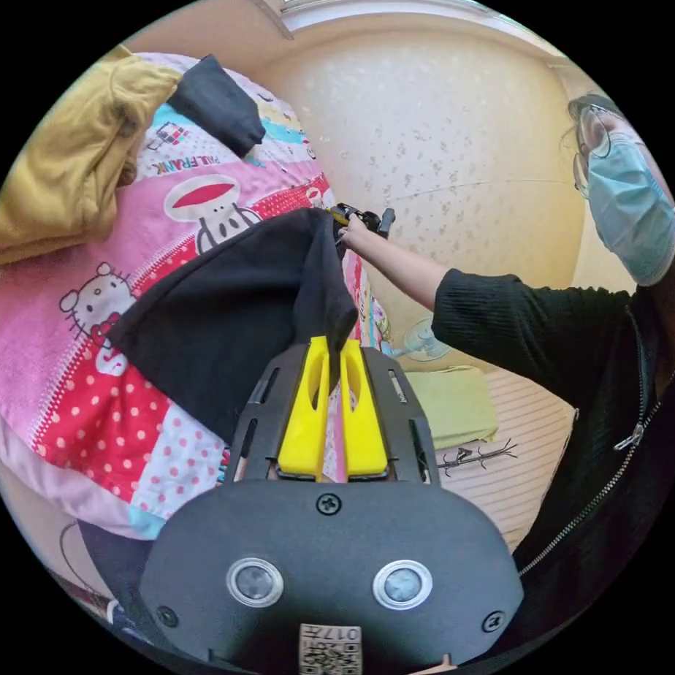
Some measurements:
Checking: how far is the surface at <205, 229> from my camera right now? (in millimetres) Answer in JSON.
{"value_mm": 235}
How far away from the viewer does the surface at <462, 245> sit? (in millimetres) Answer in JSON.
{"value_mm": 1295}
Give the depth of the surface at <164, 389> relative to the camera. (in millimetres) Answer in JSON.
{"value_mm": 141}
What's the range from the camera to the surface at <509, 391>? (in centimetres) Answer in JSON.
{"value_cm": 210.3}
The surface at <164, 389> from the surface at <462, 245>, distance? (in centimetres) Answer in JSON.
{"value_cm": 174.7}
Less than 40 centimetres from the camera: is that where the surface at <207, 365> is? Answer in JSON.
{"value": true}
